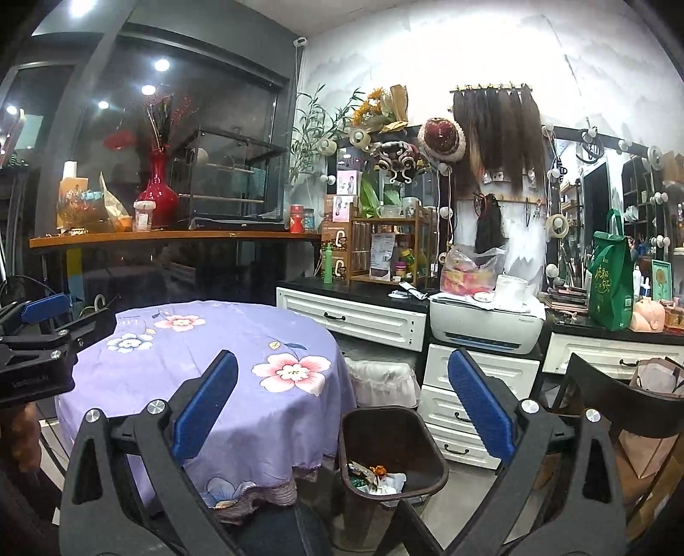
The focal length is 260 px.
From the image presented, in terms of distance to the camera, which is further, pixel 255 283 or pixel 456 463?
pixel 255 283

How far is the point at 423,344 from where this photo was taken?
929 millimetres

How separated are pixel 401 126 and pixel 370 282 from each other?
825mm

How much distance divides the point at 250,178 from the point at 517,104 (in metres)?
1.676

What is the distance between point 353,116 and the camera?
1.337 m

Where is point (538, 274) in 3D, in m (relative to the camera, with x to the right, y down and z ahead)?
(0.927, -0.006, 0.994)

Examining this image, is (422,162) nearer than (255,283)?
Yes

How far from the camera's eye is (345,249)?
141.1 centimetres

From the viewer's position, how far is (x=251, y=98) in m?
1.595

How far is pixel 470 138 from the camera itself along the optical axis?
1.039 meters

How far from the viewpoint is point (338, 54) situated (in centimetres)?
149.3

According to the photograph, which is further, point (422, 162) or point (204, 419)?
point (422, 162)

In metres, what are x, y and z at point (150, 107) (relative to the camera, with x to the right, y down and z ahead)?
(-0.984, -0.864, 0.859)

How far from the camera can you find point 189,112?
109.4cm

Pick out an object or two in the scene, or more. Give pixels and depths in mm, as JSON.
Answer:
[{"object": "trash bin", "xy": [391, 445], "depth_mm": 616}]

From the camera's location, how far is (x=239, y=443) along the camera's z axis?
0.299 metres

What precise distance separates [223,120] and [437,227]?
5.089 feet

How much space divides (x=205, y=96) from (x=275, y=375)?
1786 mm
